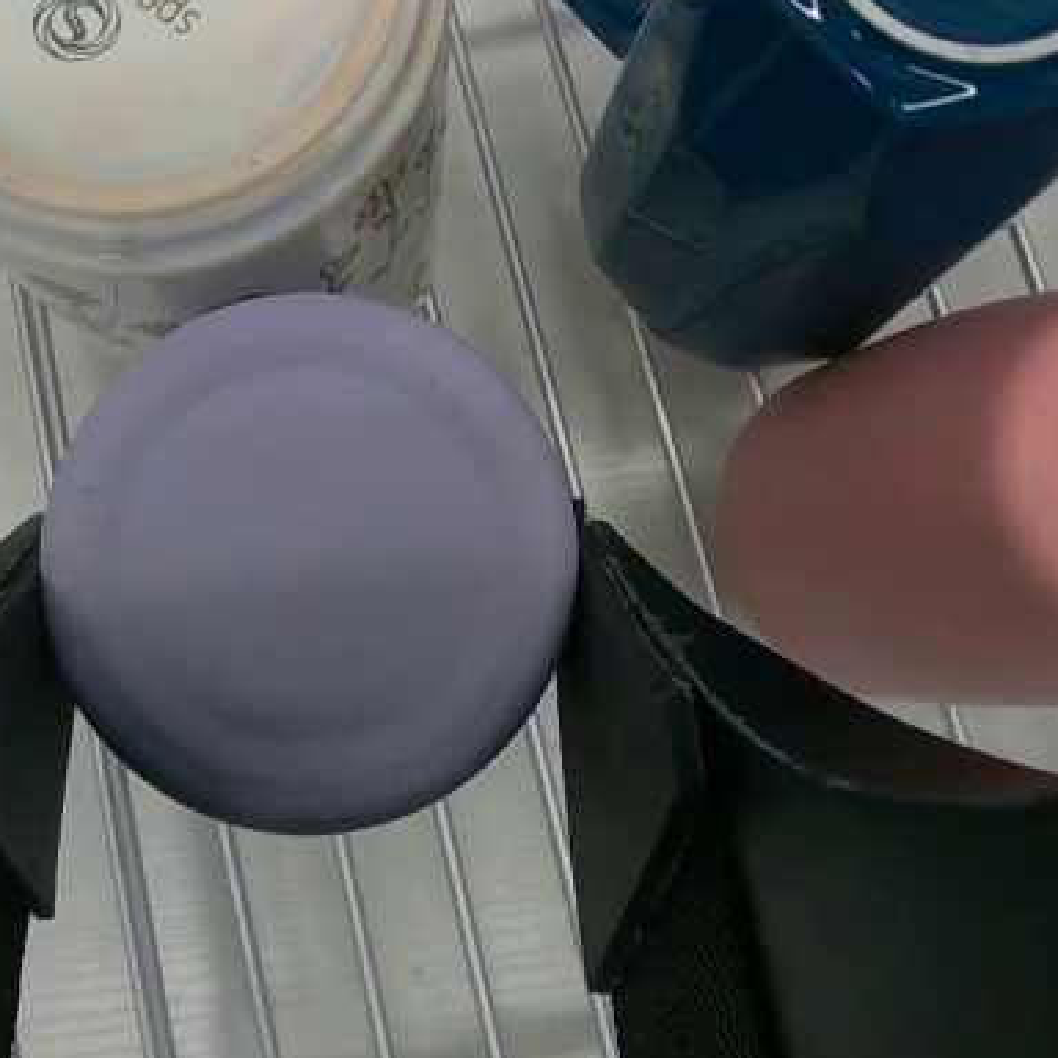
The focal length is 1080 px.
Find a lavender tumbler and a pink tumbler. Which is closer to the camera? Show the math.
Lavender tumbler: pixel (312, 546), depth ≈ 11.4 cm
Pink tumbler: pixel (984, 511), depth ≈ 14.5 cm
Comparison: 11.4 < 14.5
Answer: lavender tumbler
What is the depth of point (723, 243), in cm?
20.0
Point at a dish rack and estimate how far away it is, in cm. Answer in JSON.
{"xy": [409, 946], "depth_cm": 27.4}
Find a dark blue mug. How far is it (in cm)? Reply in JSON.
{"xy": [894, 28], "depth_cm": 14.5}
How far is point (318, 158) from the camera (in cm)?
14.3
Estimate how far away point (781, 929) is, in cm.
6.9
